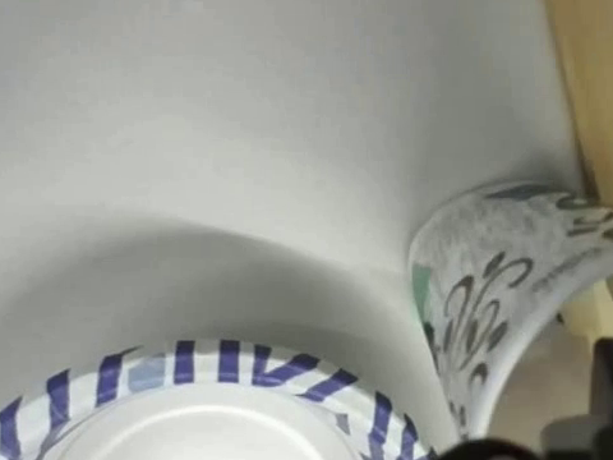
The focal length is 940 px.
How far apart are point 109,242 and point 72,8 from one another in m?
0.064

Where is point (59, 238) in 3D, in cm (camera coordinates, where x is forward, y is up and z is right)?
(28.4, -0.3, -6.8)

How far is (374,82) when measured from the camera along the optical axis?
0.279 metres

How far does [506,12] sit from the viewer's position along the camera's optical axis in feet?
0.908

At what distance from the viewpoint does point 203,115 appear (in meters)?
0.278

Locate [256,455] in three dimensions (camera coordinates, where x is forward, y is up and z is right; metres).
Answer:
(0.298, -0.071, -0.016)

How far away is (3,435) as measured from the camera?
0.830 feet

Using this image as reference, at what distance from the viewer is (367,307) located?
298 mm

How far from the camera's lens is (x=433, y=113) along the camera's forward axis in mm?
283

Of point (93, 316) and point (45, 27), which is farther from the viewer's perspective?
point (93, 316)

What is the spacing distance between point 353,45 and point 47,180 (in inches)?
3.66

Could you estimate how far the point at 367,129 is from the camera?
0.928 ft

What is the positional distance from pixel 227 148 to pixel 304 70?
31 mm

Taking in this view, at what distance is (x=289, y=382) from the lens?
25.5 cm

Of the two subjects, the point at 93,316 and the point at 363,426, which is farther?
the point at 93,316

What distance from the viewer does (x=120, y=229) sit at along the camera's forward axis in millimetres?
285

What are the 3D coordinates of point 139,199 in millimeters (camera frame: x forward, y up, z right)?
(283, 8, -46)

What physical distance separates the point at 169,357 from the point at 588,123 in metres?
0.140

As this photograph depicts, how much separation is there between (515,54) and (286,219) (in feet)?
0.277
